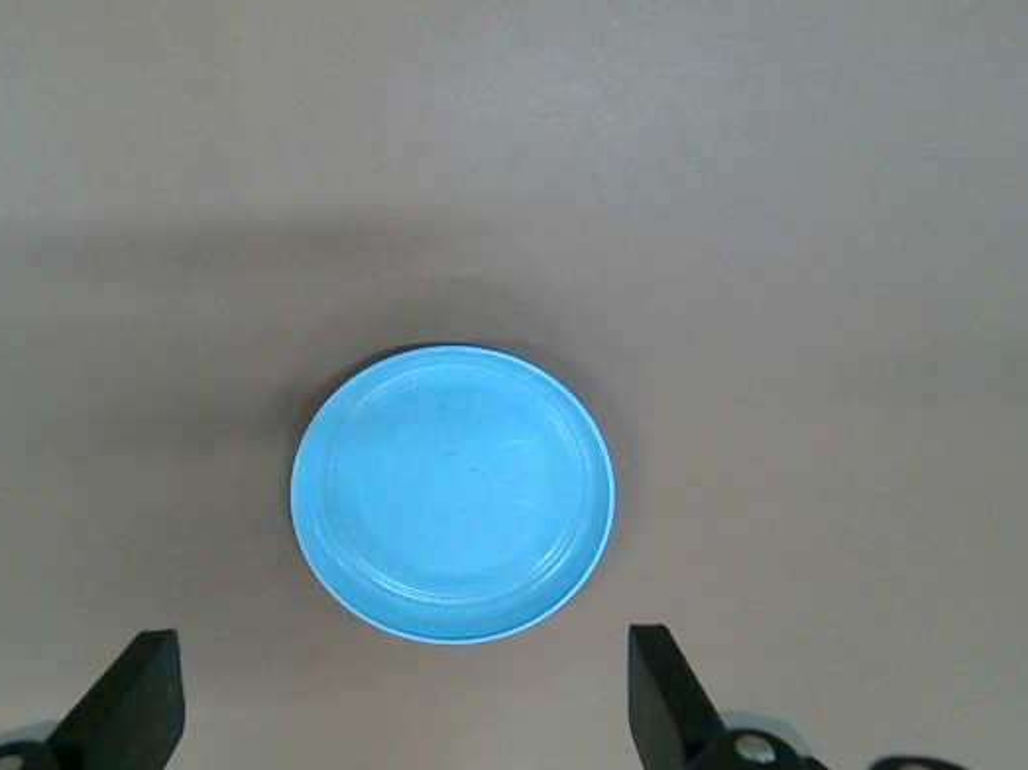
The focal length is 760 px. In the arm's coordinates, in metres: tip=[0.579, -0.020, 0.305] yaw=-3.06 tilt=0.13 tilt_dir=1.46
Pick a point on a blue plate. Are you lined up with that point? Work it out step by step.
Blue plate: at (456, 488)
Going straight down, the gripper lands at: (442, 348)
Error right in the picture: about 0.007 m
Error up in the picture: about -0.095 m
Picture right, in the arm's axes = (cos(yaw), sin(yaw)) = (cos(-3.06), sin(-3.06)) = (-0.997, -0.082)
Picture up, in the arm's axes = (-sin(yaw), cos(yaw)) = (0.082, -0.997)
Move = error right * picture right + error up * picture up = 0.007 * (-0.997, -0.082) + (-0.095) * (0.082, -0.997) = (-0.015, 0.094) m
New position = tip + move = (0.579, -0.020) + (-0.015, 0.094) = (0.564, 0.074) m
Length of the move = sqrt((-0.015)^2 + 0.094^2) = 0.095 m
Lined up (within 0.02 m)? 0.095 >= 0.02, so no
